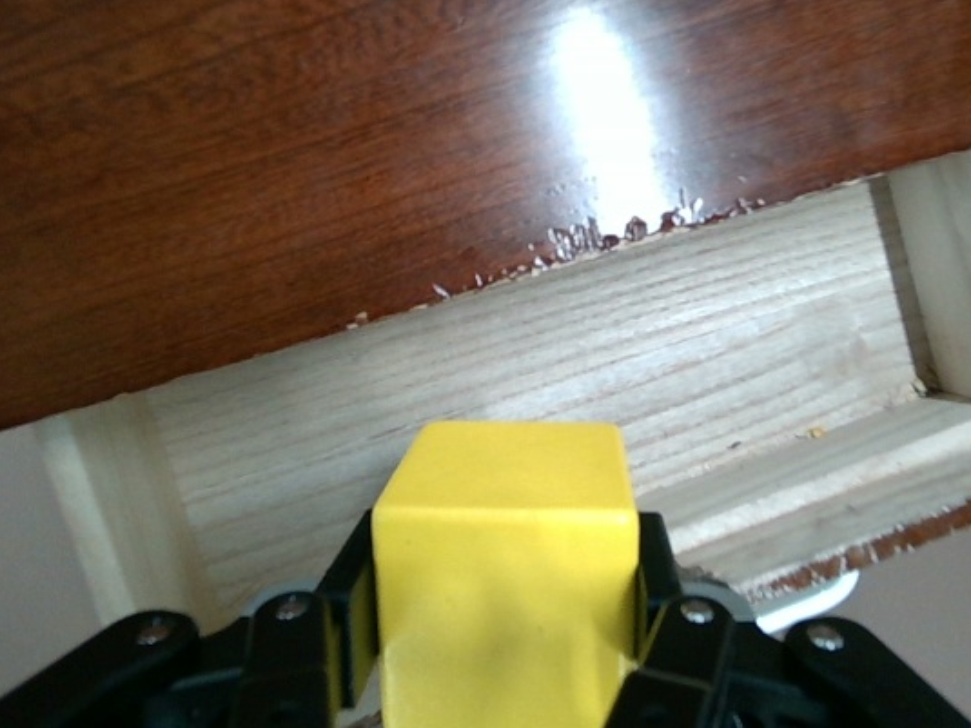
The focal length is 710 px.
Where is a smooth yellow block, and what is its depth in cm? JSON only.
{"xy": [507, 574], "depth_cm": 12.9}
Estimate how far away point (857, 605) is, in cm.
33.3
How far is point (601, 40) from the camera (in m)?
0.19
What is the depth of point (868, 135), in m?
0.20
